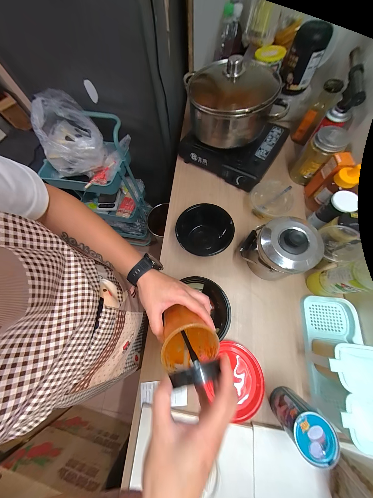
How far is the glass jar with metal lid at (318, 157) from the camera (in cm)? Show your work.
Edge pixels: (290, 177), (344, 129)
Actual span ≈ 24.7 cm
Apparent span = √((344 - 290)² + (177 - 129)²) = 72 px
Focal length ≈ 160 px
Distance = focal length · actual span / apparent span = 160 · 24.7 / 72 = 54.9 cm
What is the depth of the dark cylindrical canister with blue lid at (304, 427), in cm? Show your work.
Edge pixels: (279, 386), (334, 466)
Actual span ≈ 20.2 cm
Apparent span = √((334 - 279)² + (466 - 386)²) = 97 px
Distance = focal length · actual span / apparent span = 160 · 20.2 / 97 = 33.3 cm
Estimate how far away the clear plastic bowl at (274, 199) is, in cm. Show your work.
Edge pixels: (248, 199), (293, 199)
Actual span ≈ 15.1 cm
Apparent span = 293 - 248 = 45 px
Distance = focal length · actual span / apparent span = 160 · 15.1 / 45 = 53.7 cm
